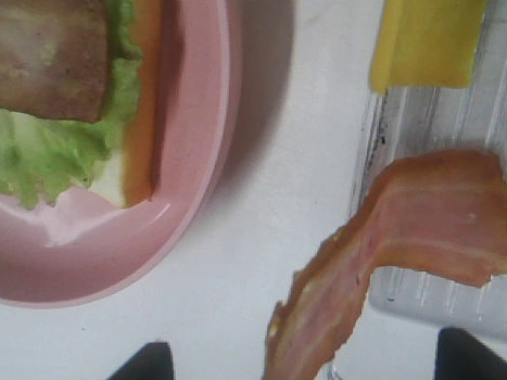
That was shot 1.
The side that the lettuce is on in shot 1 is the left.
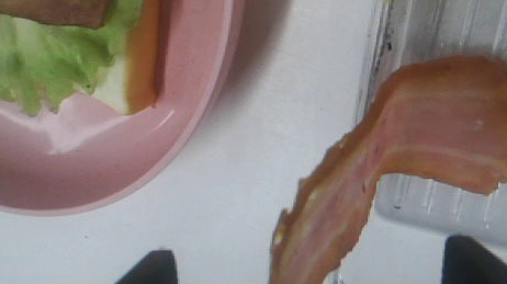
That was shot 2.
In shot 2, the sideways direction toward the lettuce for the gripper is left.
